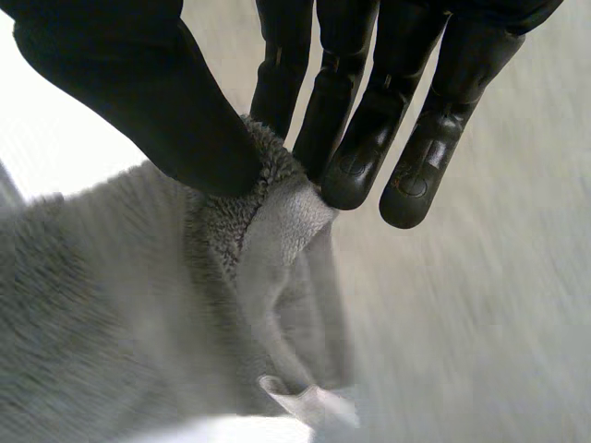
**How far is the surface at (400, 330) located from the surface at (417, 334)? Use a full sentence.**
distance from the surface at (400, 330) to the surface at (417, 334) is roughly 2.9cm

**How far is the surface at (578, 100) located from the surface at (445, 289)? Use a full sentence.**
distance from the surface at (578, 100) to the surface at (445, 289) is roughly 32.8cm

**How far is the surface at (482, 120) located from the surface at (586, 259)? Use a full sentence.**
distance from the surface at (482, 120) to the surface at (586, 259) is roughly 26.1cm

**Tell me the distance from the camera to the surface at (578, 100). Use a full sentence.**
The distance between the lens and the surface at (578, 100) is 49.7cm.

**I'm trying to figure out if the surface at (482, 120) or the surface at (417, 334) is closer to the camera. Which? Use a full sentence.**
Out of the surface at (482, 120) and the surface at (417, 334), closest to the camera is the surface at (482, 120).

